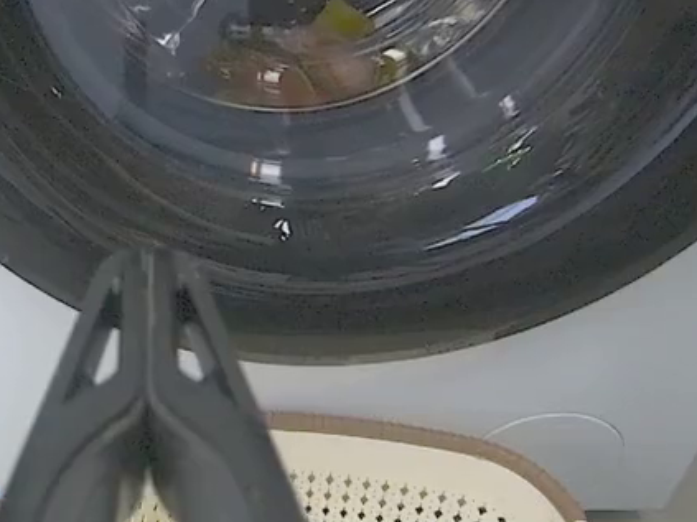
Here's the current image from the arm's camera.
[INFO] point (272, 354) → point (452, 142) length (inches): 6.4
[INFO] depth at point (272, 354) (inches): 19.2
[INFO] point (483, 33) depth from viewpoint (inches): 18.0
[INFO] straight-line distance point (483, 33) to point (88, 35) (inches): 8.5
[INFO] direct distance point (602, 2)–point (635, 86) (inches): 2.0
